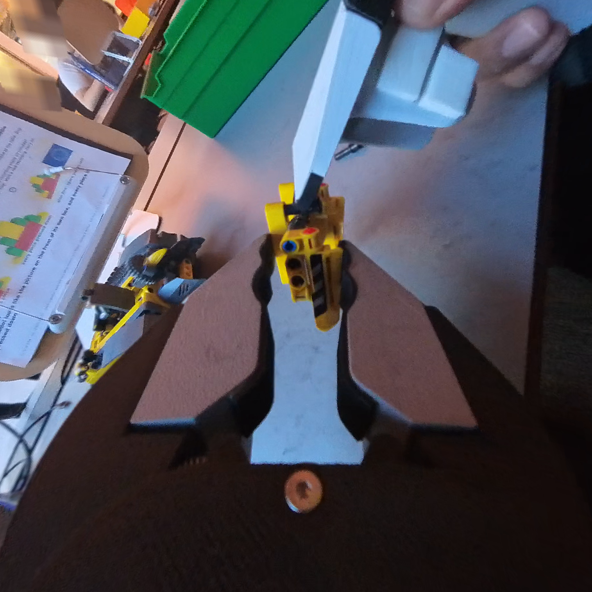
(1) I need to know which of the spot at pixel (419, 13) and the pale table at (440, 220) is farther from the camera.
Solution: The pale table at (440, 220)
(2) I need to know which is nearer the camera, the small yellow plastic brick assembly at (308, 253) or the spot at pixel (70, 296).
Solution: The small yellow plastic brick assembly at (308, 253)
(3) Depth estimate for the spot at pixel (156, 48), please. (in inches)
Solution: Roughly 73.4 in
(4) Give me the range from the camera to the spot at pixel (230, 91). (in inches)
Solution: Roughly 16.2 in
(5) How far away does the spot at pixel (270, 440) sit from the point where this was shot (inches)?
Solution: Roughly 7.9 in
